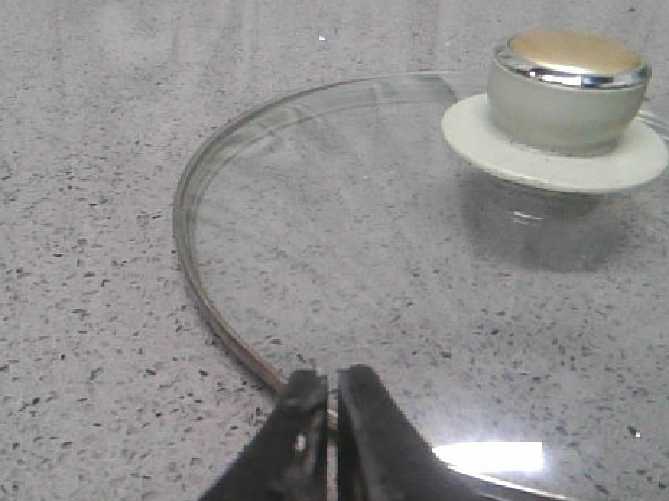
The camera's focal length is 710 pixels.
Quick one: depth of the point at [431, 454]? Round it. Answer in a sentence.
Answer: I'd say 8 centimeters.
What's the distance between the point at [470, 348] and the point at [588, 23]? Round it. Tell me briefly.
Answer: About 35 centimeters, straight-line.
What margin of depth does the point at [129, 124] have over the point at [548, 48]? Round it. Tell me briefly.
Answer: Something like 9 centimeters.
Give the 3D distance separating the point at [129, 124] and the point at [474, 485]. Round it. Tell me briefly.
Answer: Around 21 centimeters.
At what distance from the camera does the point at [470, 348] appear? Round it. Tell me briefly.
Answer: About 20 centimeters from the camera.
